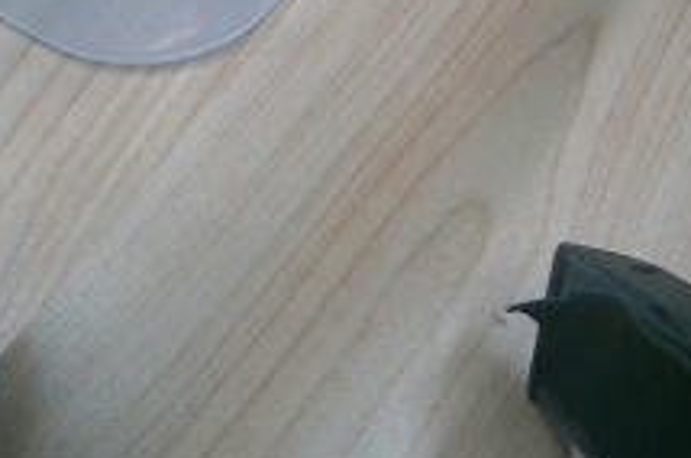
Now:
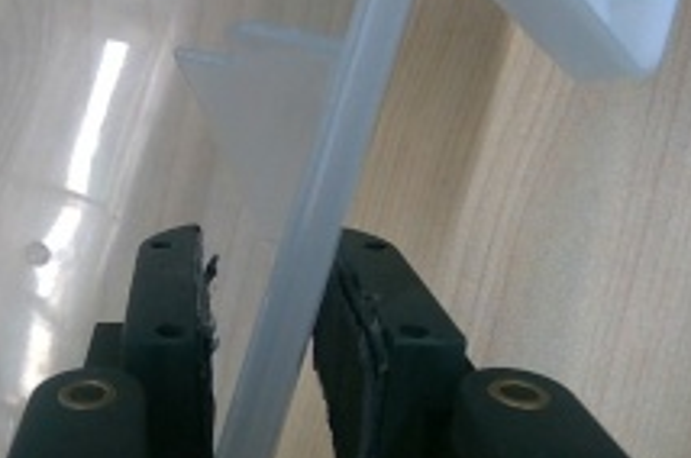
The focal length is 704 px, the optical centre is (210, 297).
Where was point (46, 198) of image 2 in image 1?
out of view
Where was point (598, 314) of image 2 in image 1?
out of view
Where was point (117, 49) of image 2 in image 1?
out of view
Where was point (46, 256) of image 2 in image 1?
out of view
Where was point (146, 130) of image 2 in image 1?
out of view
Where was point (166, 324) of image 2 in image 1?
on the gripper
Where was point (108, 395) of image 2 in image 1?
on the gripper
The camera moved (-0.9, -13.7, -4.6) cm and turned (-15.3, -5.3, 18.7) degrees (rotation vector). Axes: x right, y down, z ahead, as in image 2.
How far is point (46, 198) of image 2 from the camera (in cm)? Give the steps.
Match in image 1: out of view, so can't triangulate
Estimated depth ~ 17.8 cm
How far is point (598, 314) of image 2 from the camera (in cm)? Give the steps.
Match in image 1: out of view, so can't triangulate
Estimated depth ~ 15.2 cm
